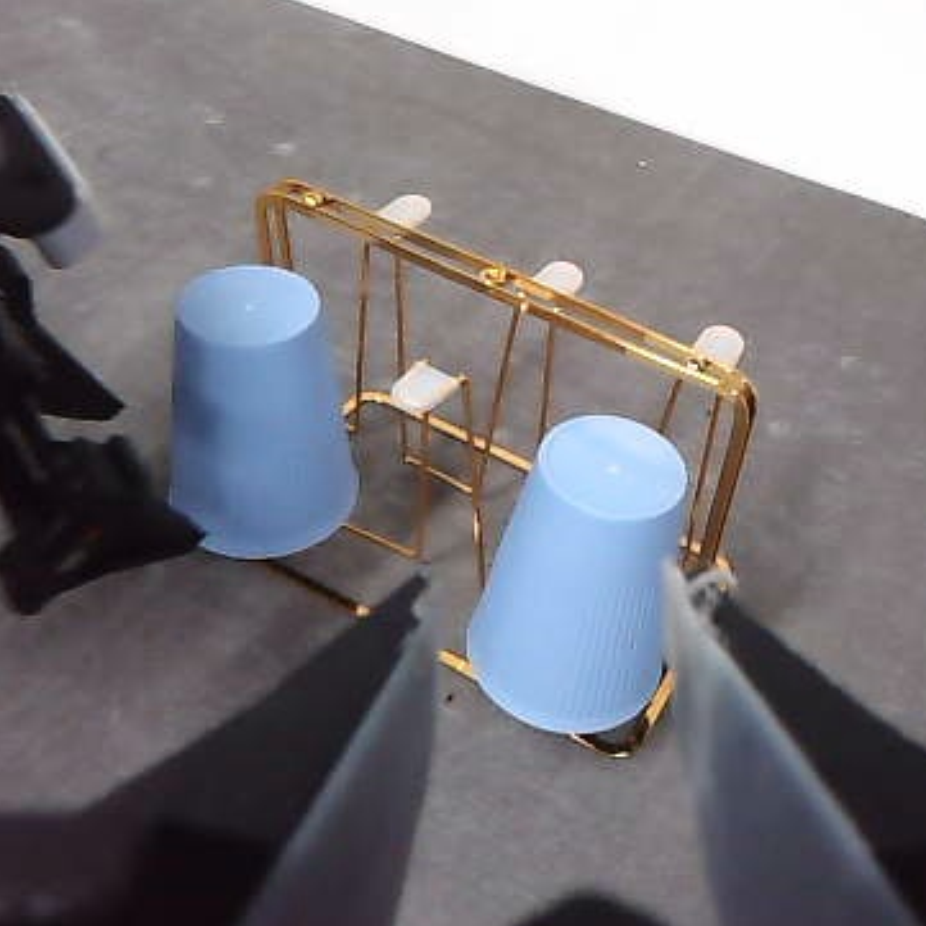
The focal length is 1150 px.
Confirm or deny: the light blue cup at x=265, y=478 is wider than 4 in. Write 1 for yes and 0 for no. 0
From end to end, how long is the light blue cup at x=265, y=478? 4.9 in
